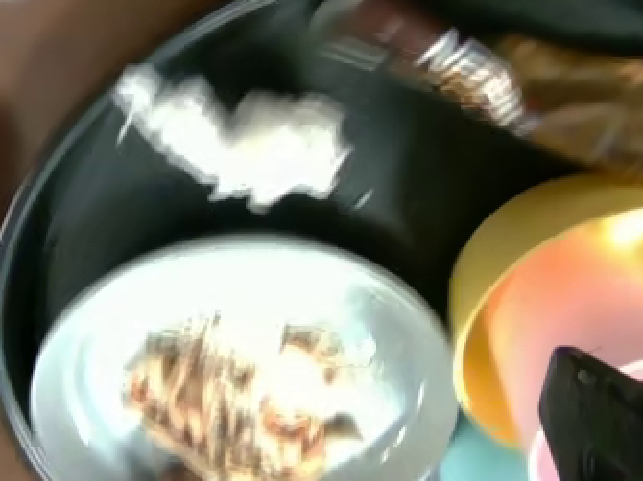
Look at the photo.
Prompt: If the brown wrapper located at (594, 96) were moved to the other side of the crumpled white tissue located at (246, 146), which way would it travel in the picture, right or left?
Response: left

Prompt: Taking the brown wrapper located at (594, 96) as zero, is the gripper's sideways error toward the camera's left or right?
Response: left

